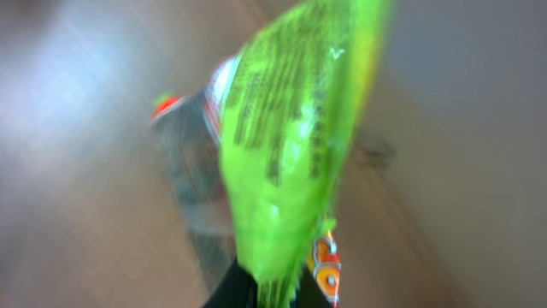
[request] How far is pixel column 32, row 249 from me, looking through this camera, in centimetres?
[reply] 28.0 centimetres.
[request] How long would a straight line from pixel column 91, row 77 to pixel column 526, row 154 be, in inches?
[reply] 19.3 inches.
